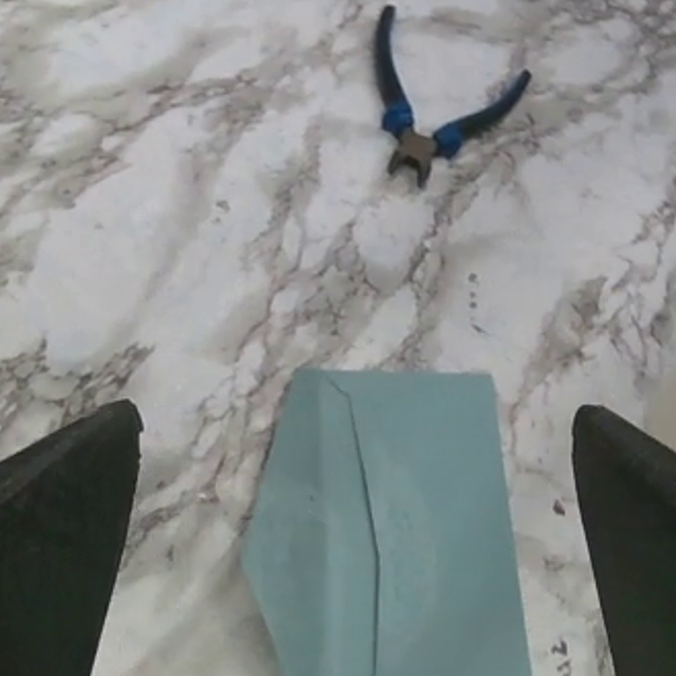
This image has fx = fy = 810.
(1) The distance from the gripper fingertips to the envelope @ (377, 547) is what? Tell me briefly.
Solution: It measures 12.3 inches.
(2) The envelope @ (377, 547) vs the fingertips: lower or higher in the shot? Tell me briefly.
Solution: The envelope @ (377, 547) is lower in the shot.
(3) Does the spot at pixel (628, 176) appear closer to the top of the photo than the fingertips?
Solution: Yes.
